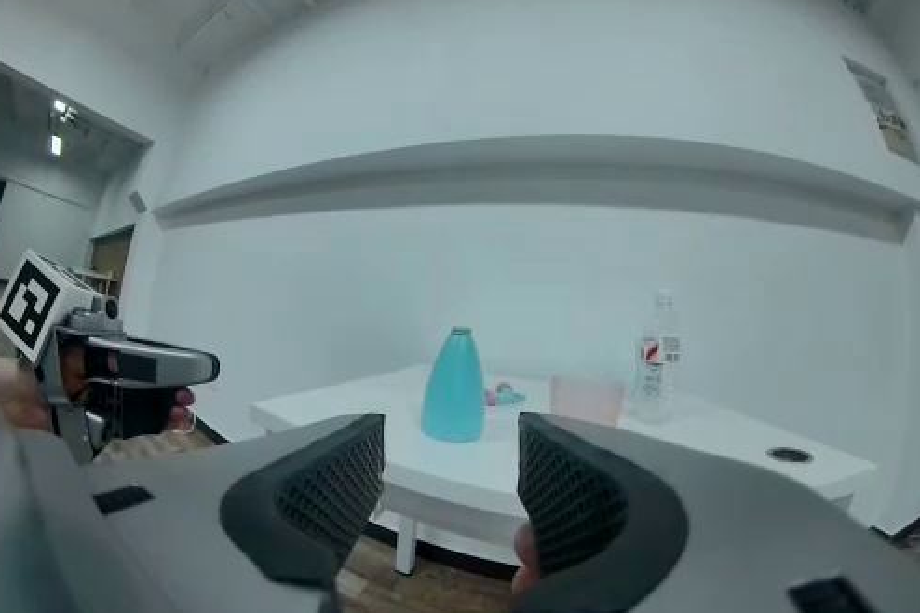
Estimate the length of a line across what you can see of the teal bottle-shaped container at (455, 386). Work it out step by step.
Physical span: about 7.0 cm
Edges: (427, 385), (483, 385)
Span in pixels = 483 - 427 = 56 px
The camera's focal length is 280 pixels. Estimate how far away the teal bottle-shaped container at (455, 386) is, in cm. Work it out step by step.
Distance = focal length * physical span / span in pixels = 280 * 7.0 / 56 = 35.0 cm
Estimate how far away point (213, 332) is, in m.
1.364
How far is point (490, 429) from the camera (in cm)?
36.8
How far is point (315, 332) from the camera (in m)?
1.093
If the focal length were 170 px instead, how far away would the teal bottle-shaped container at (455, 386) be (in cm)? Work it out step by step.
Distance = focal length * physical span / span in pixels = 170 * 7.0 / 56 = 21.2 cm
